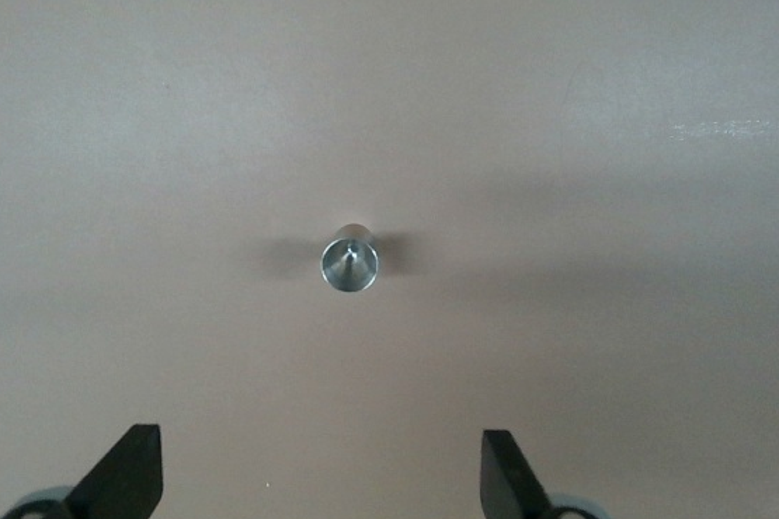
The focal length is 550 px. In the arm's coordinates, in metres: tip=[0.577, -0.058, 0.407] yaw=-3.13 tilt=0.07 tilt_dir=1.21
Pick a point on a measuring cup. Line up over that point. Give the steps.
Measuring cup: at (350, 263)
Where the gripper would land: (353, 269)
Error right in the image ≈ -0.003 m
Error up in the image ≈ 0.006 m
Image right, in the arm's axes = (cos(yaw), sin(yaw)) = (cos(-3.13), sin(-3.13)) = (-1.000, -0.012)
Image up, in the arm's axes = (-sin(yaw), cos(yaw)) = (0.012, -1.000)
Move = error right * image right + error up * image up = -0.003 * (-1.000, -0.012) + 0.006 * (0.012, -1.000) = (0.003, -0.006) m
Goal = tip + move = (0.577, -0.058) + (0.003, -0.006) = (0.580, -0.064) m
Length of the move = sqrt(0.003^2 + (-0.006)^2) = 0.007 m
Lined up to begin with (within 0.02 m)? 0.007 < 0.02, so yes
